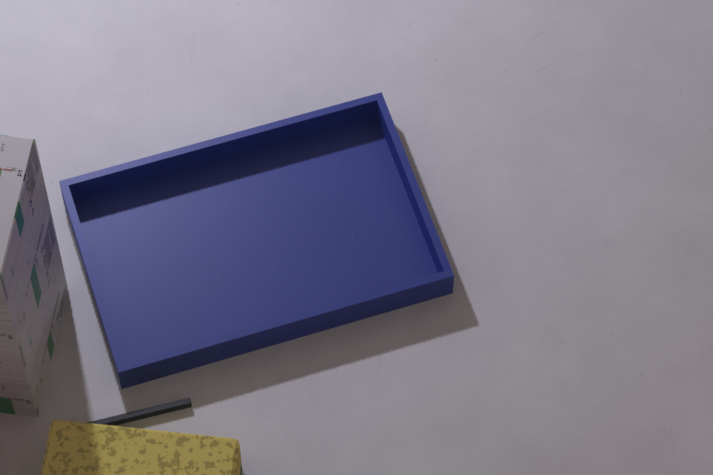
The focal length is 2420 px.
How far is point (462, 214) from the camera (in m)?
1.47
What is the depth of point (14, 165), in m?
1.29
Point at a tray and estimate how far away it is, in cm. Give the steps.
Position in the image: (255, 239)
Edges: (90, 285), (419, 189)
Span in the image = sqrt((419 - 90)**2 + (285 - 189)**2) = 343 px
Real span ~ 20.5 cm
Distance = focal length * real span / span in the image = 2420 * 20.5 / 343 = 144.6 cm
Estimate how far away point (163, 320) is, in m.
1.43
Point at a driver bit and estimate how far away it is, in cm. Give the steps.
Position in the image: (145, 413)
Edges: (99, 424), (190, 402)
Span in the image = sqrt((190 - 99)**2 + (424 - 402)**2) = 94 px
Real span ~ 5.3 cm
Distance = focal length * real span / span in the image = 2420 * 5.3 / 94 = 136.4 cm
